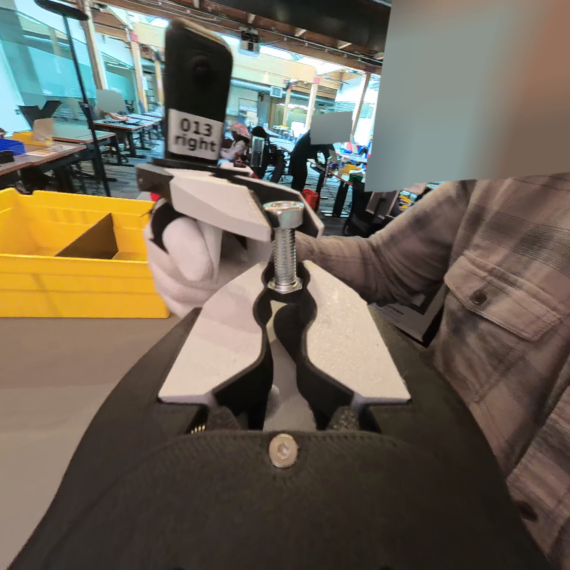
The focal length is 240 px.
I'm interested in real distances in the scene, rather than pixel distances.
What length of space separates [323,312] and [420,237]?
0.31m

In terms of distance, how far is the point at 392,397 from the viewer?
0.06m

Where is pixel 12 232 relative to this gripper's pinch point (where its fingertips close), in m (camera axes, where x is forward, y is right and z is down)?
(0.247, -0.445, -0.076)

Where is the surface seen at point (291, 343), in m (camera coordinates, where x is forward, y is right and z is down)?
(0.332, 0.008, 0.081)

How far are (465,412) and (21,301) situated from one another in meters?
0.44

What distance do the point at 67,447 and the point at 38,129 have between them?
12.438 ft

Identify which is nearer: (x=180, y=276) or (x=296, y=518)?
(x=296, y=518)

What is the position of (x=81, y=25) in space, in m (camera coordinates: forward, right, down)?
(4.931, -4.196, -5.347)

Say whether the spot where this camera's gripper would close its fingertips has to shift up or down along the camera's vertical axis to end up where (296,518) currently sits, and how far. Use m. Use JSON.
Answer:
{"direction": "down", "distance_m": 0.050}

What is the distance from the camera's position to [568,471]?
0.16 metres

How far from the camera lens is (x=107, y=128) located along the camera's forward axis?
4.31 m

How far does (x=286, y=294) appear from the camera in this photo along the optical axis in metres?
0.11

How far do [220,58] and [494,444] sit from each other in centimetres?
35.8

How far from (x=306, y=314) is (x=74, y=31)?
8.37m

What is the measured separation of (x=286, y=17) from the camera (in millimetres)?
3168

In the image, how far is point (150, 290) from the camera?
0.31m

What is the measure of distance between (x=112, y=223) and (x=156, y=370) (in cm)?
48.2

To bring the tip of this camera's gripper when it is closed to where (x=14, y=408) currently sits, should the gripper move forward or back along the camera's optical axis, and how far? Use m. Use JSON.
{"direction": "forward", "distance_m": 0.086}

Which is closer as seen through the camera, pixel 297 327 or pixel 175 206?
pixel 175 206

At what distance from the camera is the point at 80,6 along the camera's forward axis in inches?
171.59

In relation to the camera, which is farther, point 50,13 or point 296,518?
point 50,13

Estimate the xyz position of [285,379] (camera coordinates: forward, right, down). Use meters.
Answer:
(0.297, 0.001, 0.118)

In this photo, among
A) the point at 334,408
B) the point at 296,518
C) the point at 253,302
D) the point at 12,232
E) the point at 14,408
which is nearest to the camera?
the point at 296,518

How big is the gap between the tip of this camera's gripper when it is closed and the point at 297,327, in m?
0.22

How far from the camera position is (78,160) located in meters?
2.97

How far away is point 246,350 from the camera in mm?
76

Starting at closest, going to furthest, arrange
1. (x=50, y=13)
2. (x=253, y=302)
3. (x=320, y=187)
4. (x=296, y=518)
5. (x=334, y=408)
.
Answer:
(x=296, y=518) → (x=334, y=408) → (x=253, y=302) → (x=320, y=187) → (x=50, y=13)
